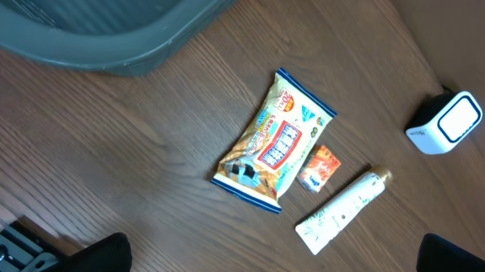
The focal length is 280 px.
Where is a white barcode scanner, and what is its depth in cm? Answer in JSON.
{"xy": [447, 118], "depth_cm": 55.0}
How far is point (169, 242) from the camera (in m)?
0.430
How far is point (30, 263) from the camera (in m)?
0.342
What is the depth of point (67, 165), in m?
0.376
